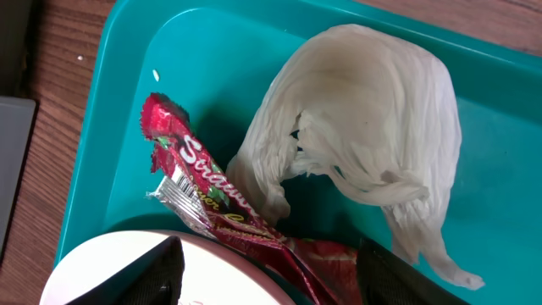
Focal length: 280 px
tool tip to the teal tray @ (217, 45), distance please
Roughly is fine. 10 centimeters
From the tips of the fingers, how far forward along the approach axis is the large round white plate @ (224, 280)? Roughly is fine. 2 centimeters
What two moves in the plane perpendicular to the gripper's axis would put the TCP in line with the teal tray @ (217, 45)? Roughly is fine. 2 centimeters left, 6 centimeters up
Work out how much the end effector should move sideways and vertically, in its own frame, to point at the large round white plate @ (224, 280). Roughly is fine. 2 centimeters left, 4 centimeters down
